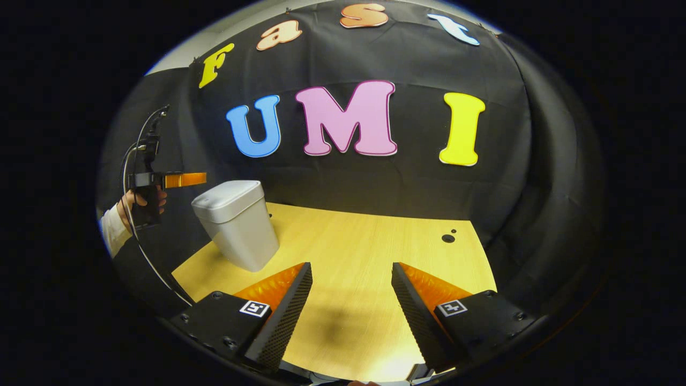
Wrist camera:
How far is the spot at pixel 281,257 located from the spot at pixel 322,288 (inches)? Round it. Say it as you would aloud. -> Eight inches.
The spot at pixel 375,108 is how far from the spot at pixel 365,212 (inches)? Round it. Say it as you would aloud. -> Nineteen inches.
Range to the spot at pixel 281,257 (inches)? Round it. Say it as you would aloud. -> Twenty-one inches.
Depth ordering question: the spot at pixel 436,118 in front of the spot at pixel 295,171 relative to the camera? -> Yep.
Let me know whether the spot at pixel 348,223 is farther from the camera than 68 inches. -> Nope.
